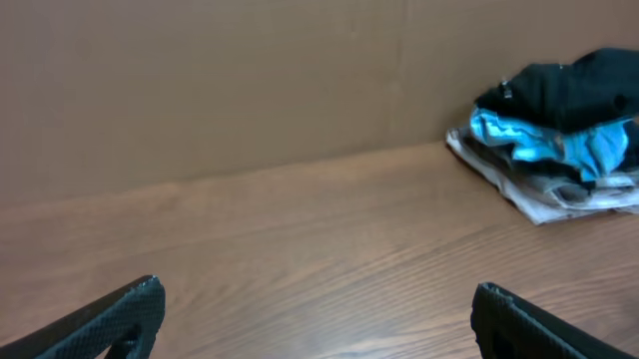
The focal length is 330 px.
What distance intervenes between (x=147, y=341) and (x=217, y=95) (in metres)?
0.498

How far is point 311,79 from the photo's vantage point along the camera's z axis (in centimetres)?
56.8

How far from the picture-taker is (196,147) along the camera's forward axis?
0.581 m

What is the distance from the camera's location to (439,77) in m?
0.657

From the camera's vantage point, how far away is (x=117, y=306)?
0.242ft

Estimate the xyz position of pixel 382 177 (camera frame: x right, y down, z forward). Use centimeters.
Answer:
(11.9, -0.7, 62.5)

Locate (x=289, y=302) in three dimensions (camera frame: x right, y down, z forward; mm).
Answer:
(-41, 159, 421)

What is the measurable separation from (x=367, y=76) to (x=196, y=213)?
39.1cm

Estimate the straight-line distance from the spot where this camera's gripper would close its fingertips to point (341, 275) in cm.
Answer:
37.3

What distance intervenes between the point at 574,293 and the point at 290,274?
1.279 feet

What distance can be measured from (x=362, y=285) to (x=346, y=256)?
0.170 ft

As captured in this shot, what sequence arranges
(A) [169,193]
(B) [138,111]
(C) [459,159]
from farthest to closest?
(C) [459,159]
(A) [169,193]
(B) [138,111]

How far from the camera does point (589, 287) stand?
444 millimetres

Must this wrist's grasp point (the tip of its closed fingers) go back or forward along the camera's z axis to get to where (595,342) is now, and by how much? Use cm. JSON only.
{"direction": "back", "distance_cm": 3.4}

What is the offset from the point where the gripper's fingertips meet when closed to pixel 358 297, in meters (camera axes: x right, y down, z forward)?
(0.051, 0.121, 0.333)

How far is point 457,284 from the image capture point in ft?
1.460

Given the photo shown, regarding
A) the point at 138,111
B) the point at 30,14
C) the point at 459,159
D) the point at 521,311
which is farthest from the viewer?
the point at 459,159

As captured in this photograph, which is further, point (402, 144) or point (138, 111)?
point (402, 144)

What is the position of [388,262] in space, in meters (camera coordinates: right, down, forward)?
(0.099, 0.119, 0.471)

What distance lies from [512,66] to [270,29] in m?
0.536

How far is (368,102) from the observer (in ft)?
2.095

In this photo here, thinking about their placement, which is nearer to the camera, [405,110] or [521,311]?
[521,311]

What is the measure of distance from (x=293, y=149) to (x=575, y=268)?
502 millimetres

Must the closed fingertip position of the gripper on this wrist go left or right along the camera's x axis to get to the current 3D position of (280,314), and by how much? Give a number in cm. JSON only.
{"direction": "left", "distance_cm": 5.0}

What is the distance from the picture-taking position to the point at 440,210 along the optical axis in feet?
1.820

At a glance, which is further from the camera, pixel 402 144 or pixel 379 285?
pixel 402 144

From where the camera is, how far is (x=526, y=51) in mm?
684
